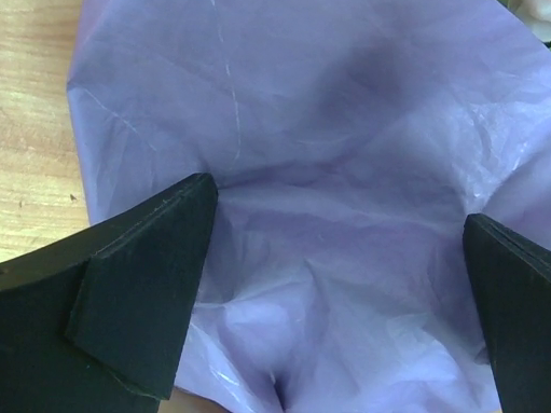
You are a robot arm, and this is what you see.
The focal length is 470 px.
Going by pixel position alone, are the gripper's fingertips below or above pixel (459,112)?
below
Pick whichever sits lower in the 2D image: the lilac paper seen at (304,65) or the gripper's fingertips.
the gripper's fingertips
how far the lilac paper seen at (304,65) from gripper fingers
1.9 in
